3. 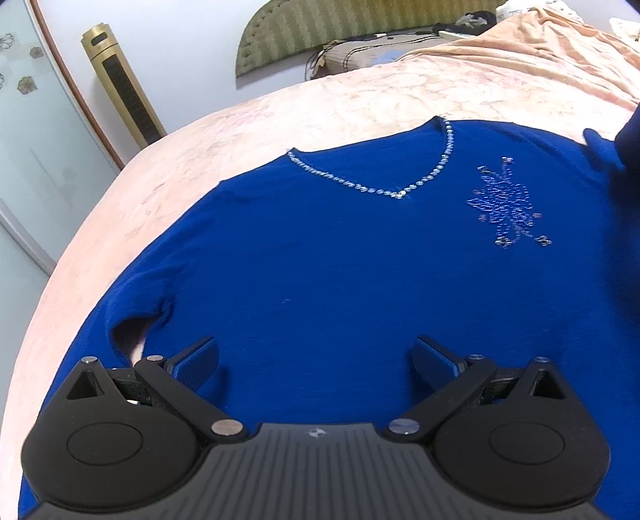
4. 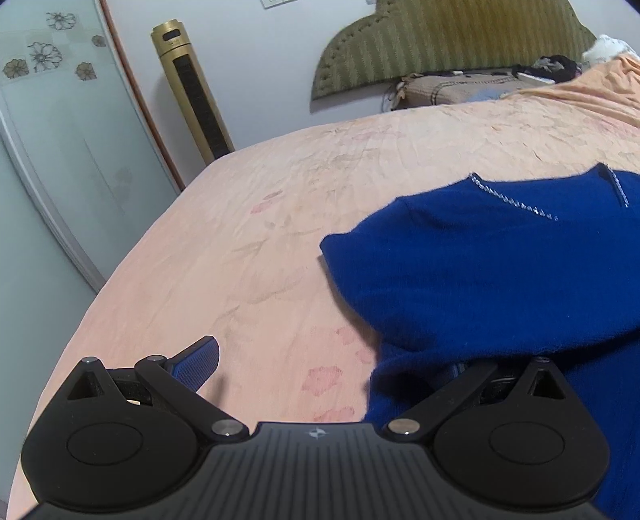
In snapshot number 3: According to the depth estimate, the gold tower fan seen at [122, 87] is 854 mm from the camera.
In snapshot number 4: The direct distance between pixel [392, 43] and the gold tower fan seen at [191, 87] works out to 872 mm.
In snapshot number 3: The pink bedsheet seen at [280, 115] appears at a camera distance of 481 mm.
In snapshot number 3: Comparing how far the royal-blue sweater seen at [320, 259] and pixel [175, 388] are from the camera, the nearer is pixel [175, 388].
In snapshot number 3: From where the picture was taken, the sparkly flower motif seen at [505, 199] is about 220 mm away.
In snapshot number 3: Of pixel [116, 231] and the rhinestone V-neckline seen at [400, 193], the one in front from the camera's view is the rhinestone V-neckline seen at [400, 193].
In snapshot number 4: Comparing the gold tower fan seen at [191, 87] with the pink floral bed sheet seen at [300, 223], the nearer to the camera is the pink floral bed sheet.
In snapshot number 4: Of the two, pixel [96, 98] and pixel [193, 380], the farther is pixel [96, 98].
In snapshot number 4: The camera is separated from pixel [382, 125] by 510 mm.
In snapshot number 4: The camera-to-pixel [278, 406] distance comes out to 151 mm.
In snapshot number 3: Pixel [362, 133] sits 353 mm from the camera.
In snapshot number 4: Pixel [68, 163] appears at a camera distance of 635 mm.
